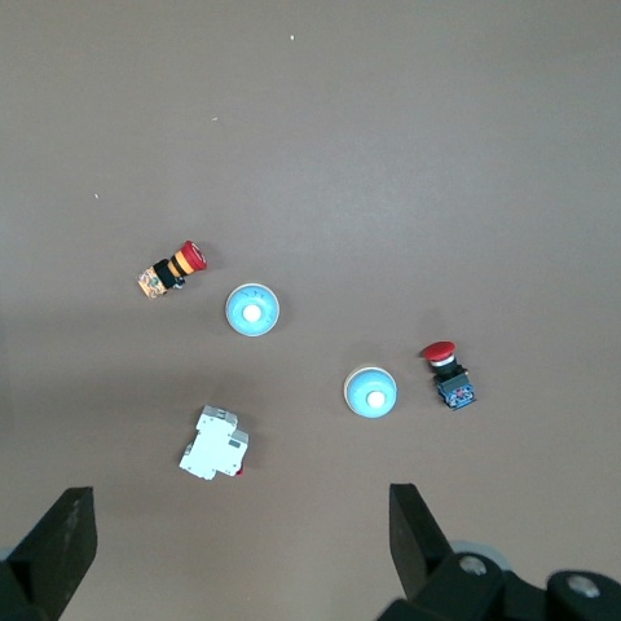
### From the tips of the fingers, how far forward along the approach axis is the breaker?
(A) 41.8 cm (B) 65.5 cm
A

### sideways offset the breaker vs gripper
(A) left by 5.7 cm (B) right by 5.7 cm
A

